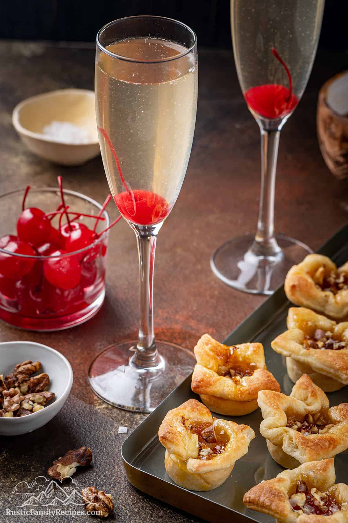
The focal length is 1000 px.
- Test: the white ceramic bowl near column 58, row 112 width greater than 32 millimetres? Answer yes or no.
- yes
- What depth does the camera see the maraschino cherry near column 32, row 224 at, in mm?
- approximately 619 millimetres
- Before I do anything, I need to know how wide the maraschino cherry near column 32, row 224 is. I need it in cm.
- approximately 2.1 centimetres
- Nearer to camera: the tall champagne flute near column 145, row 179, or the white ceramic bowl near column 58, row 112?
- the tall champagne flute
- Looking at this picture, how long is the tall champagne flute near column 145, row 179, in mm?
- approximately 206 millimetres
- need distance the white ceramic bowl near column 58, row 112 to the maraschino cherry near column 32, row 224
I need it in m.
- approximately 0.261 metres
